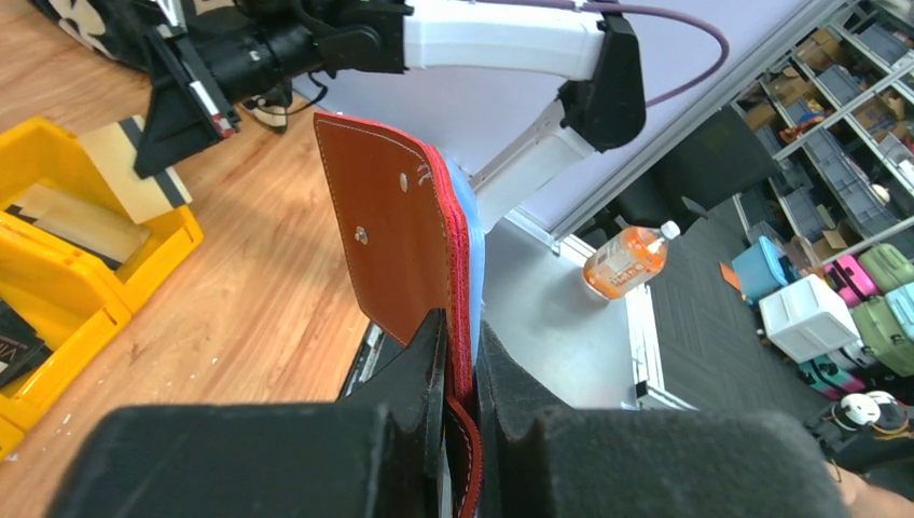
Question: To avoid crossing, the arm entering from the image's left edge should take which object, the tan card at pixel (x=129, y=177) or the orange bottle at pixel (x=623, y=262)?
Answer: the tan card

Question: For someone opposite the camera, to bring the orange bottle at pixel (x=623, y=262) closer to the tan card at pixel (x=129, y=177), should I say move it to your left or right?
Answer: right

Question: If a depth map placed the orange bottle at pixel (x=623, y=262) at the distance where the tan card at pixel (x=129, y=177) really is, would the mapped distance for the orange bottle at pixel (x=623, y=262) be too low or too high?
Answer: too low

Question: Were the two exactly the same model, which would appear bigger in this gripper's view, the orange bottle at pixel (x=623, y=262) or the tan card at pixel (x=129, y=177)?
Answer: the tan card

